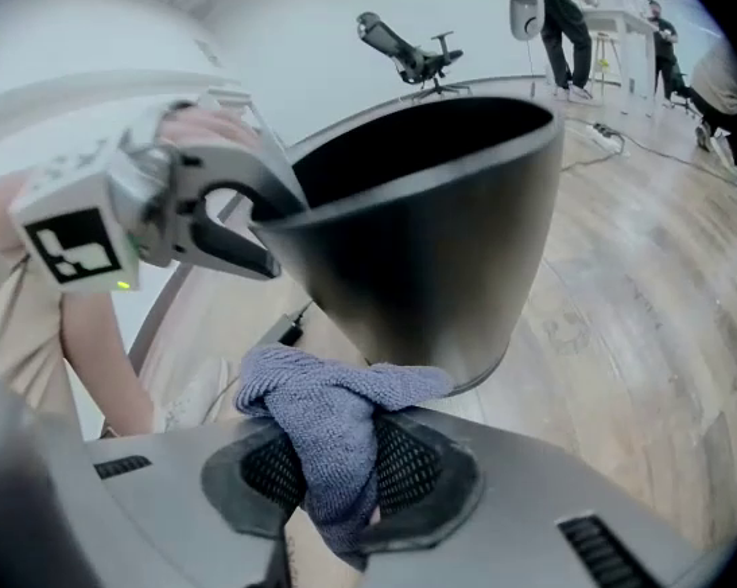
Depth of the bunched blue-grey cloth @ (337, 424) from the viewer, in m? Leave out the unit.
0.069
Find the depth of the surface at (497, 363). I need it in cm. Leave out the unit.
22.9
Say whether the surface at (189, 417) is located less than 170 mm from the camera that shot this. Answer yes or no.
No
